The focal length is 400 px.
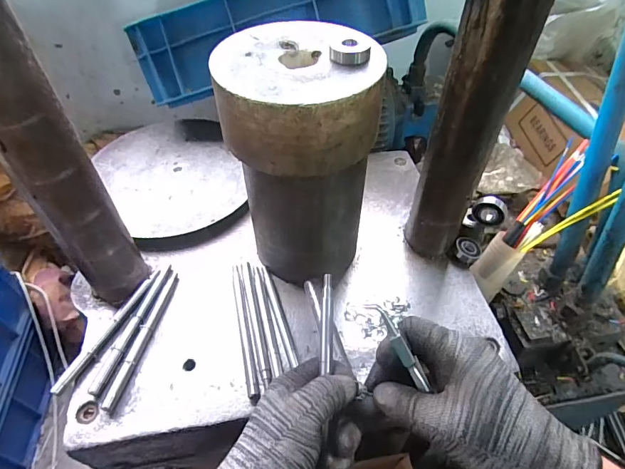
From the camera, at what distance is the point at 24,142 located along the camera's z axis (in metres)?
0.311

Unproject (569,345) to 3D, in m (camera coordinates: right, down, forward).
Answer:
(0.349, 0.151, 0.544)

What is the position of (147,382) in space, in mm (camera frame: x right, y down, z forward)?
(-170, 152, 412)

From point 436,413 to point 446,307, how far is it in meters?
0.218

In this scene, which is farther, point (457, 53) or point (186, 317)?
point (186, 317)

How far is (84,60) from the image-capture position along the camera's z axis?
0.871 m

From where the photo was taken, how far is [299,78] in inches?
12.33

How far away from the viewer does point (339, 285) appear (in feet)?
1.597

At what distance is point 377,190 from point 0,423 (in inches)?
30.11

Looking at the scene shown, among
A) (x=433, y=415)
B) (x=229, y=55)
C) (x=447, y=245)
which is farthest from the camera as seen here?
(x=447, y=245)

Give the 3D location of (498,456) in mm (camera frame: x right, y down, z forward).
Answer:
(118, 141, 254)

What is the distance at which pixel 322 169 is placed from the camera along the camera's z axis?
338 mm

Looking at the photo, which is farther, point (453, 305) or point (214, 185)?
point (214, 185)

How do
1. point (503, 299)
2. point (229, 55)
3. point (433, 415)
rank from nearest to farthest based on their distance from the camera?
point (433, 415) → point (229, 55) → point (503, 299)

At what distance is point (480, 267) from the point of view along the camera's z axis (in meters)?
0.557

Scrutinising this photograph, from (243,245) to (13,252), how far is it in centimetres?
66.2

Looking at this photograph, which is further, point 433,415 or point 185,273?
point 185,273

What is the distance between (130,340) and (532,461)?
38.6 centimetres

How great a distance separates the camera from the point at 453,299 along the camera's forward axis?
479mm

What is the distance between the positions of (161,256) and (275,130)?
29.4 centimetres

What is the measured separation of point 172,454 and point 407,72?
0.792 m

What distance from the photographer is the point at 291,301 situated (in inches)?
18.53

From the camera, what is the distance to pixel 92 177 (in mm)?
377
